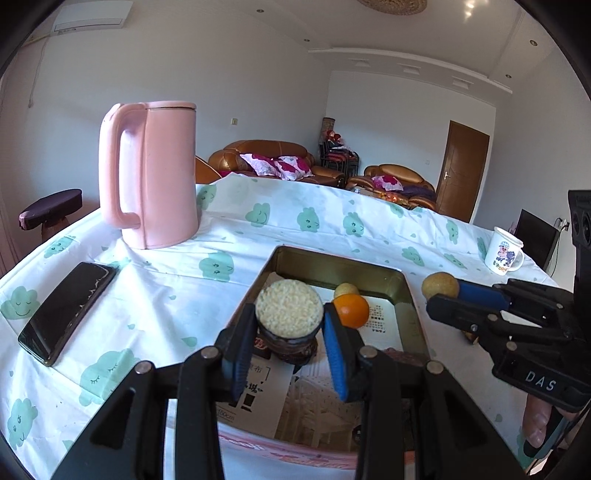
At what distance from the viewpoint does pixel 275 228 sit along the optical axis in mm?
401

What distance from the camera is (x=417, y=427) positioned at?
48 mm

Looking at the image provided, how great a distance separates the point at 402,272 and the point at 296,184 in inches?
12.32

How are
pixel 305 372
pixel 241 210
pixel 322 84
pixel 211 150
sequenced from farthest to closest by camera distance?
pixel 322 84, pixel 211 150, pixel 241 210, pixel 305 372

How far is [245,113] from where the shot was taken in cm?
263.4

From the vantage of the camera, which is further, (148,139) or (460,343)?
(148,139)

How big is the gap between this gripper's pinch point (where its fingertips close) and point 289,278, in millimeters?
138

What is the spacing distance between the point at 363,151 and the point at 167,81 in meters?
3.739

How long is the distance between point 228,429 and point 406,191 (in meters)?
3.800

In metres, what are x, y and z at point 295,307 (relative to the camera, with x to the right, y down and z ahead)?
(0.003, 0.026, 0.107)

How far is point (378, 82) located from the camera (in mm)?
3335

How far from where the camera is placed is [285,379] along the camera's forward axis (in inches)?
6.03

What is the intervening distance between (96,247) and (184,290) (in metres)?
0.193

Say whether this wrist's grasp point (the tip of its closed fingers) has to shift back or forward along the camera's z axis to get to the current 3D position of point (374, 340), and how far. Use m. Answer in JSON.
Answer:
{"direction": "forward", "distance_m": 0.065}

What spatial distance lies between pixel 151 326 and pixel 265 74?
3585mm

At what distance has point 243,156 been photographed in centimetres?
244.1

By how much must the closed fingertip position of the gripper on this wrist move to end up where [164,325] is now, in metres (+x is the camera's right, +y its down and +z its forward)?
(-0.111, 0.030, 0.042)

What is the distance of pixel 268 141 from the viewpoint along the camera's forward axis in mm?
2950

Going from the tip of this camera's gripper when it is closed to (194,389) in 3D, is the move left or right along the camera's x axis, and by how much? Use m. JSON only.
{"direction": "left", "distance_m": 0.029}

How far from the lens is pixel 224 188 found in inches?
16.71

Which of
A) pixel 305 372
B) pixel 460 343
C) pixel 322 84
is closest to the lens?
pixel 305 372

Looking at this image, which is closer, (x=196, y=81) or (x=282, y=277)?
(x=282, y=277)

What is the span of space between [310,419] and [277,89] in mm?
3837

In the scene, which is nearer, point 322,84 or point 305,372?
point 305,372

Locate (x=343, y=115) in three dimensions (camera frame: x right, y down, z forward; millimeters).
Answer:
(1139, -2889, 4024)

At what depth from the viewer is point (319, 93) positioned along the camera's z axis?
3751 millimetres

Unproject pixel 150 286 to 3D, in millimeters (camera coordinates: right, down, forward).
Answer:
(-151, 37, 212)
